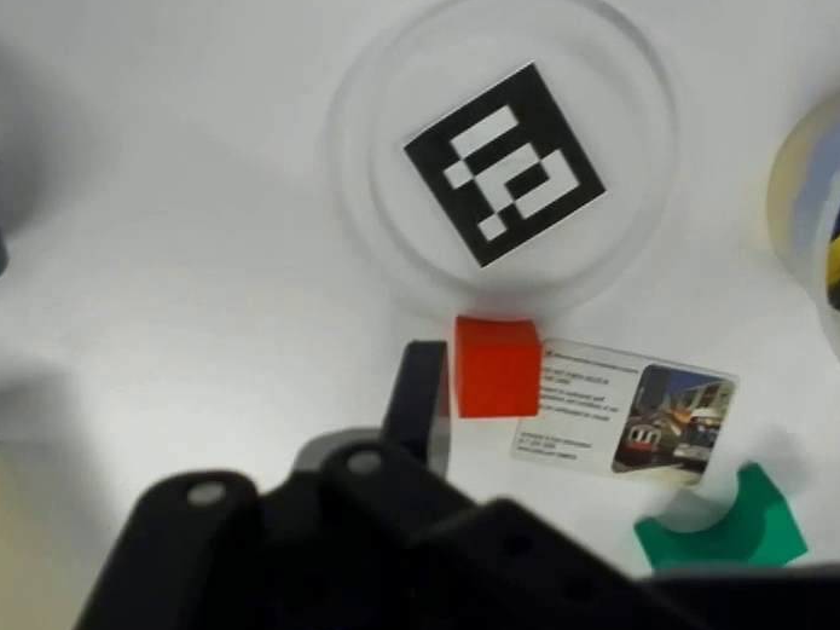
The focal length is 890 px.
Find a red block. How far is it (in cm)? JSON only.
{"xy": [498, 369], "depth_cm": 31.7}
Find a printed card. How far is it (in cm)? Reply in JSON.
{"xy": [578, 405], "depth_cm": 35.9}
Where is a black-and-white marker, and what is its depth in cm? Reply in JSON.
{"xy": [503, 163], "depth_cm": 32.4}
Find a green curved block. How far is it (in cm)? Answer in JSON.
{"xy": [739, 535], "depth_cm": 37.0}
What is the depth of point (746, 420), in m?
0.37
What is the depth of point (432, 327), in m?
0.34
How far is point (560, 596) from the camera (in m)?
0.08
